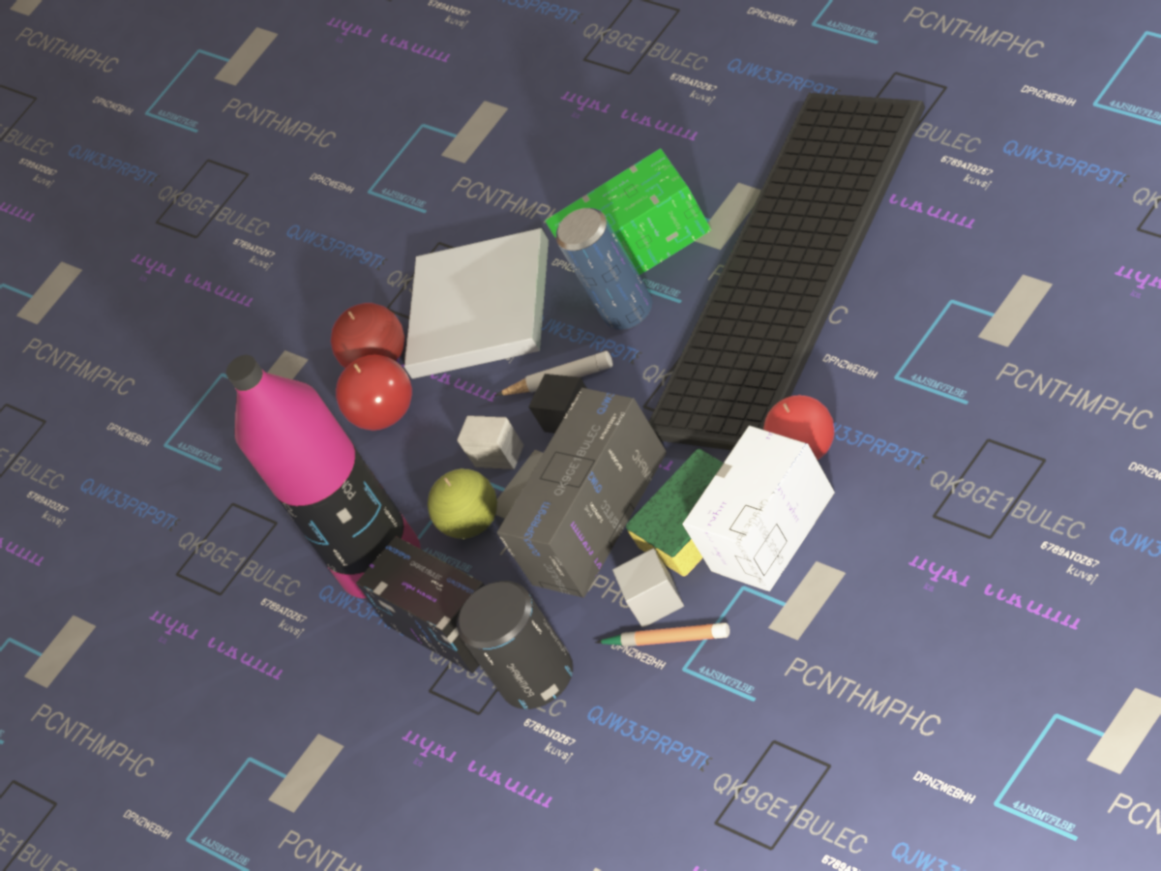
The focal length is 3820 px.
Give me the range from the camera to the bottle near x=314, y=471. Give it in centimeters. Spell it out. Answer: Three hundred fifty-six centimetres.
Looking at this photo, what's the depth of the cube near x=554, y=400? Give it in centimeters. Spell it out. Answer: Three hundred seventy-one centimetres.
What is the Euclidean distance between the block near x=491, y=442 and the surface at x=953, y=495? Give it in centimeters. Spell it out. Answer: Forty-eight centimetres.
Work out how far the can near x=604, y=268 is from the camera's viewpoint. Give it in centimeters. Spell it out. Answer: Three hundred seventy-two centimetres.
